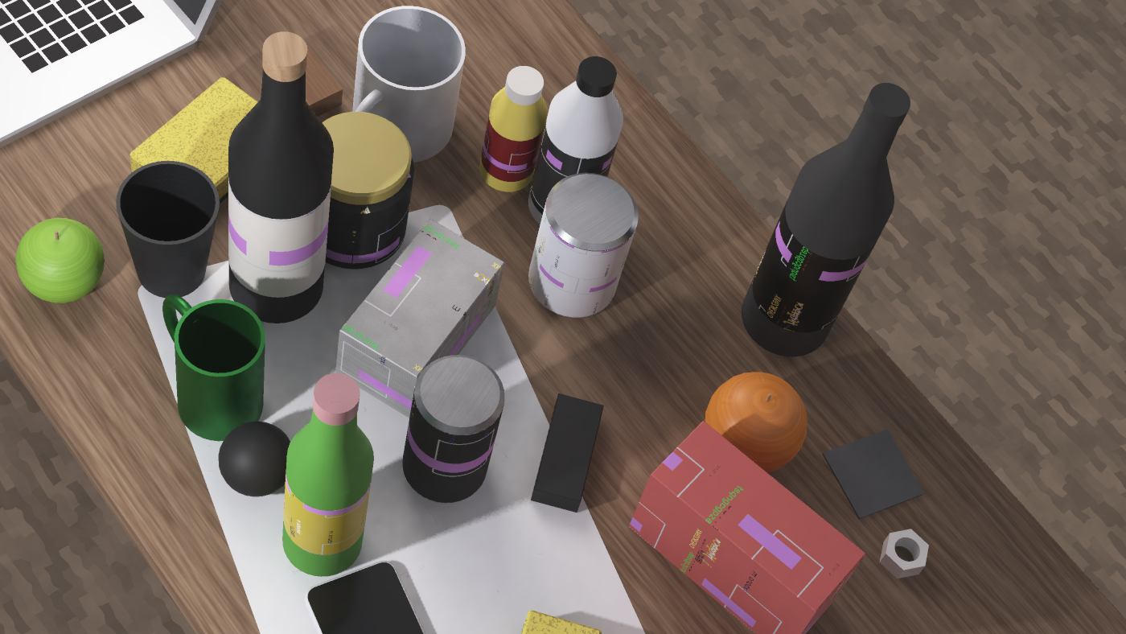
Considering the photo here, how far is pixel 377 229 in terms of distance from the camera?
4.982 ft

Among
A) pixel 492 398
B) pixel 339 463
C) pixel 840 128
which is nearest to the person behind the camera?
pixel 339 463

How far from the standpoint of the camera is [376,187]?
58.35 inches

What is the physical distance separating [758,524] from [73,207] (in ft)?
2.015

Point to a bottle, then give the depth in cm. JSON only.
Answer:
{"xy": [279, 191], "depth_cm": 137.3}

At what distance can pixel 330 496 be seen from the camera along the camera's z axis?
1.308m

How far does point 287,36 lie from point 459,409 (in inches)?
11.45

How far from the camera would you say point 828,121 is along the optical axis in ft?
9.630

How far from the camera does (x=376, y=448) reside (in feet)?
4.876

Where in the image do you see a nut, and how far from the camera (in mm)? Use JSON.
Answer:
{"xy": [911, 545], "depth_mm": 1502}

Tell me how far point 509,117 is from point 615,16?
146.7 cm

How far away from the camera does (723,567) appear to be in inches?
55.92

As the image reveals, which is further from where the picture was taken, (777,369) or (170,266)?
(777,369)

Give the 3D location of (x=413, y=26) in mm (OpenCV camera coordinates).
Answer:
(-126, -244, 1607)

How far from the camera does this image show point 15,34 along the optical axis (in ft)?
5.323

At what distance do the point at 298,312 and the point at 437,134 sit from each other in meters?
0.202

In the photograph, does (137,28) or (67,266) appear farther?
(137,28)

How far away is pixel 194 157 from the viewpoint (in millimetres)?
1563

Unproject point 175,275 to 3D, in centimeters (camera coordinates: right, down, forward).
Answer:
(-30.2, -3.2, 149.1)
